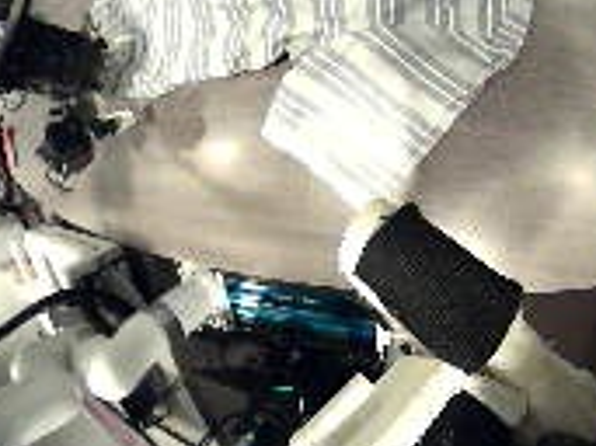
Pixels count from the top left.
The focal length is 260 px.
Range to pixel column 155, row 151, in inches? I'd estimate 15.7 inches.
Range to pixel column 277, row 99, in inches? I'd estimate 11.2 inches.
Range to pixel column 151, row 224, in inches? I'd estimate 18.3 inches.
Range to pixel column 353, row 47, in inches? I'd estimate 9.5 inches.
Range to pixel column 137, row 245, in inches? I'd estimate 20.0 inches.
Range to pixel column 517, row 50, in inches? I'd estimate 6.5 inches.
